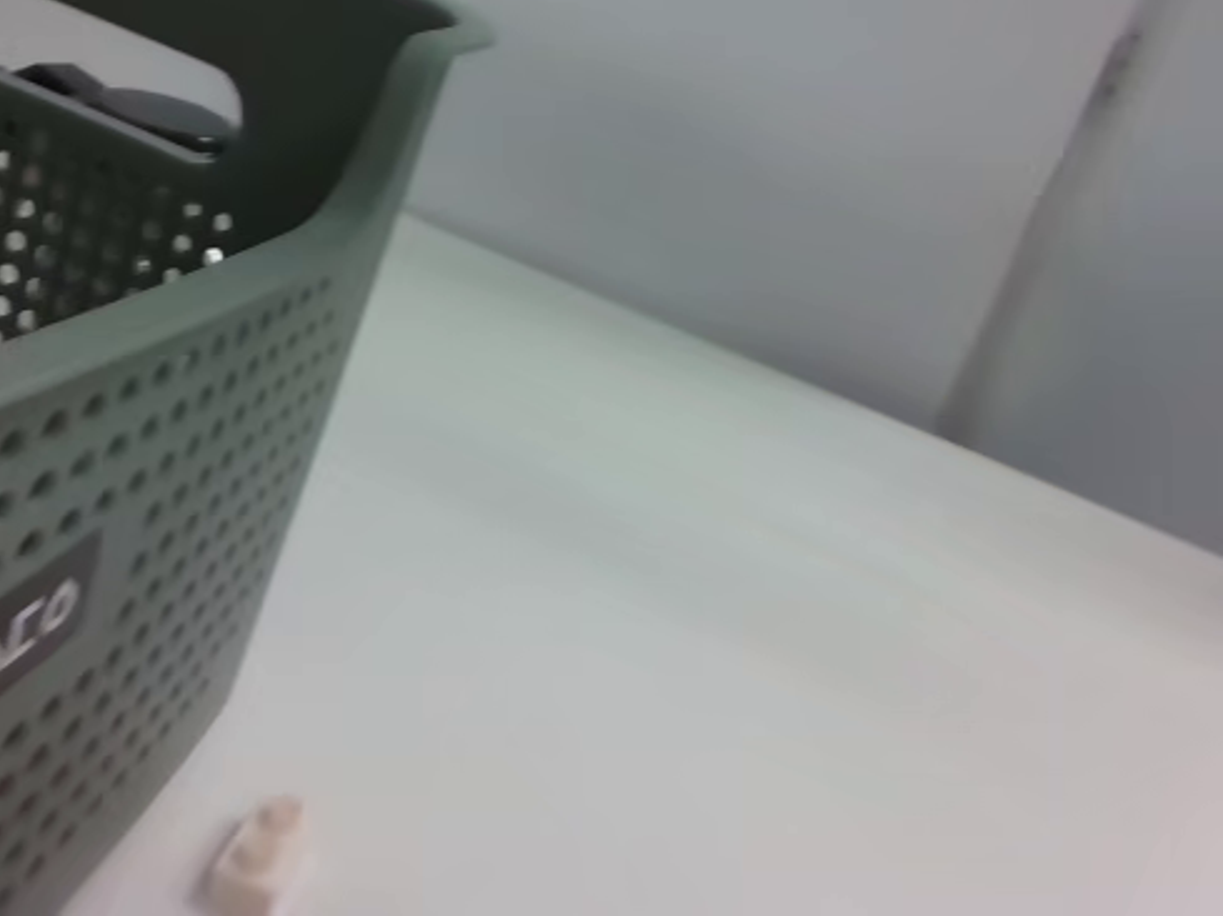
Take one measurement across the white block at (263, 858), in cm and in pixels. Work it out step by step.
Real size ≈ 1.6 cm
Endpoints: (227, 839), (289, 872)
Apparent size = sqrt((289 - 227)^2 + (872 - 839)^2) = 70 px
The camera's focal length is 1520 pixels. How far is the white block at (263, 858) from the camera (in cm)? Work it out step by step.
Distance = focal length * real size / apparent size = 1520 * 1.6 / 70 = 34.7 cm
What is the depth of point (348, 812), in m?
0.385
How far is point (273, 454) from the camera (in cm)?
32.9
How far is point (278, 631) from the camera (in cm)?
45.0
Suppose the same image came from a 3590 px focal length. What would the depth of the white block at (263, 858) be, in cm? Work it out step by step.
Distance = focal length * real size / apparent size = 3590 * 1.6 / 70 = 82.1 cm
